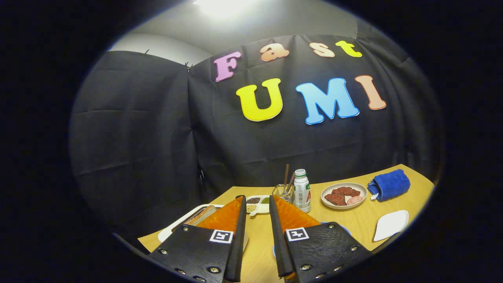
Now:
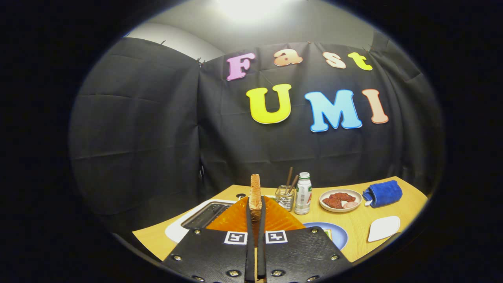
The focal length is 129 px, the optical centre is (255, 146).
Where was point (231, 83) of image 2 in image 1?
[220, 84]
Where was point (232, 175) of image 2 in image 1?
[231, 177]
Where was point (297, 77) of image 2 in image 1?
[286, 70]
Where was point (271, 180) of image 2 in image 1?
[271, 179]
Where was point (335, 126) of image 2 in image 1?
[331, 116]
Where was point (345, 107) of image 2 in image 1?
[339, 96]
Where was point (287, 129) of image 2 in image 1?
[282, 124]
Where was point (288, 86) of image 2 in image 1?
[277, 80]
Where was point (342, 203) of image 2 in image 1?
[346, 198]
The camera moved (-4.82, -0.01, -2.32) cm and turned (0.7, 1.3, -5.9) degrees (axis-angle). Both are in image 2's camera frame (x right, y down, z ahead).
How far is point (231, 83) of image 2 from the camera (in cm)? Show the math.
Match in image 1: (220, 84)
Lens distortion: too large to triangulate
Estimated depth ≈ 93.0 cm
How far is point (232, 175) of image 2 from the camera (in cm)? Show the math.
Match in image 1: (231, 177)
Lens distortion: too large to triangulate
Estimated depth ≈ 94.2 cm
